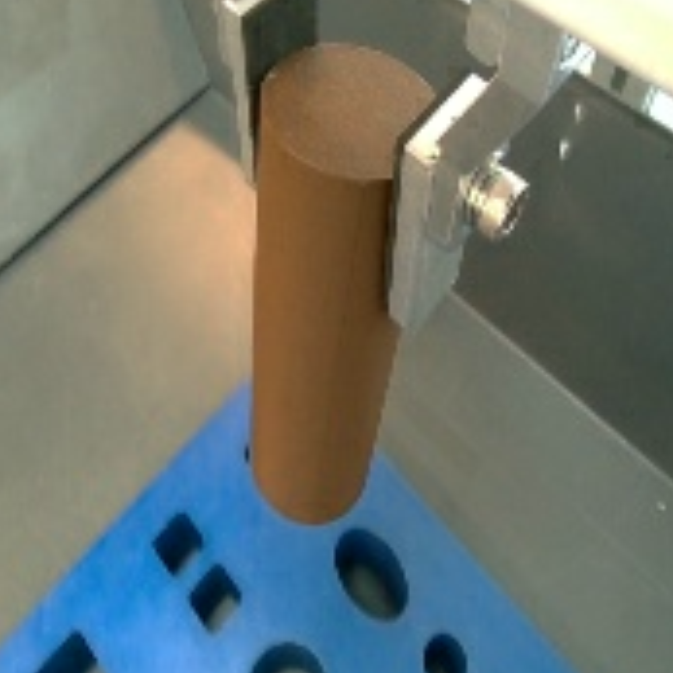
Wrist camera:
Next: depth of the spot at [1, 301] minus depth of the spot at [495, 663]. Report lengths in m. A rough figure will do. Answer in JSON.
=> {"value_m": 0.16}
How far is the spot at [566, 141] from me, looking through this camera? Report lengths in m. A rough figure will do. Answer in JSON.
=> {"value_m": 0.34}
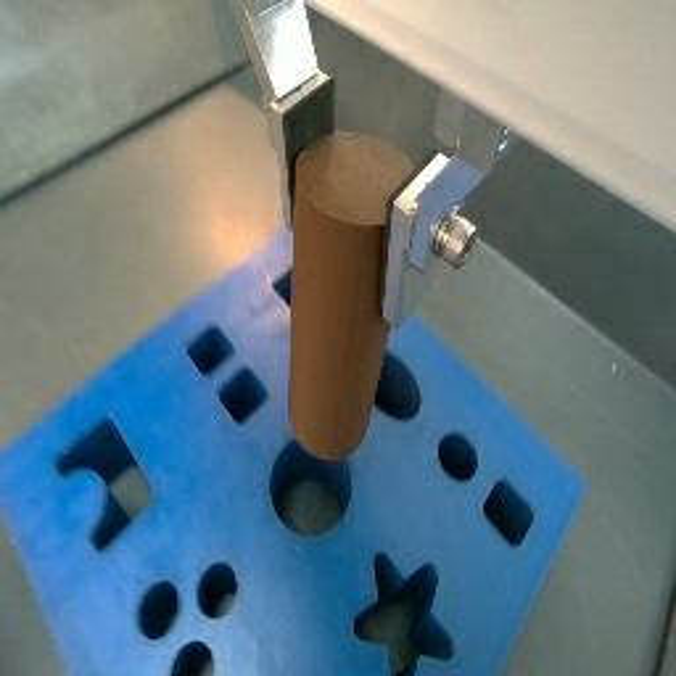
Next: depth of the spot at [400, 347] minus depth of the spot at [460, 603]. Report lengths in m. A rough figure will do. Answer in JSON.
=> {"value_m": 0.07}
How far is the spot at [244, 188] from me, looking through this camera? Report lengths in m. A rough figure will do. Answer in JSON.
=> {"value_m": 0.40}
